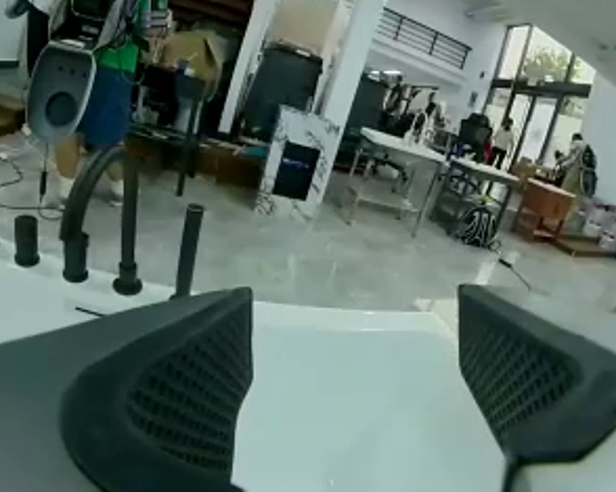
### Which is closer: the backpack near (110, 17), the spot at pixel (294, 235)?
backpack near (110, 17)

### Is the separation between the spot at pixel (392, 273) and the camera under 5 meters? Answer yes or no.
Yes

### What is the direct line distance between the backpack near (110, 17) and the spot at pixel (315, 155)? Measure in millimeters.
1606

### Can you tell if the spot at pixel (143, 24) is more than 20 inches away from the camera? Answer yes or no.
Yes

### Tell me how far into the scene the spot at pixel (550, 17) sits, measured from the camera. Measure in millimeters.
2331

